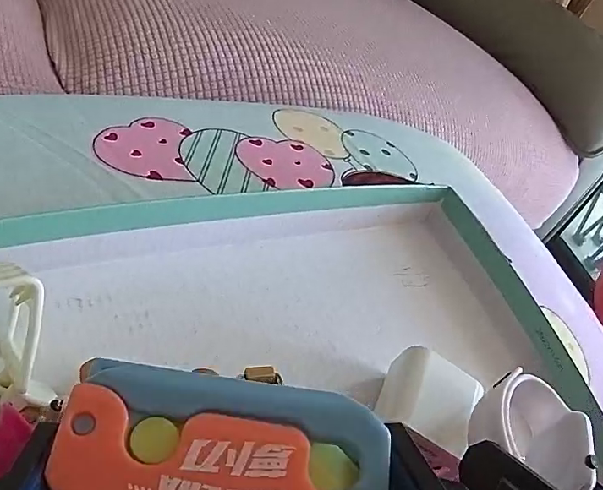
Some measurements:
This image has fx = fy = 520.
<question>What's the distance from my viewpoint to the point at column 375, row 459, in cm? Just the number.</question>
<answer>9.8</answer>
<question>From where this photo was taken, how far away is the point at column 74, row 340, in cm? Just the number.</question>
<answer>17.4</answer>
<question>Between the point at column 111, row 383 and the point at column 339, row 184, what's closest to the camera?</question>
<answer>point at column 111, row 383</answer>
<question>I need the actual distance from the point at column 375, row 459 to the point at column 111, row 383, not the on-screen one. Use cm. Just the number.</question>
<answer>5.6</answer>
<question>From the camera, how far is the point at column 356, row 266, in cm? Just the number.</question>
<answer>26.4</answer>
<question>Find the difference in distance from the camera, the point at column 528, row 83 versus the point at column 276, row 449. Use cm. Just the number.</question>
<answer>71.5</answer>
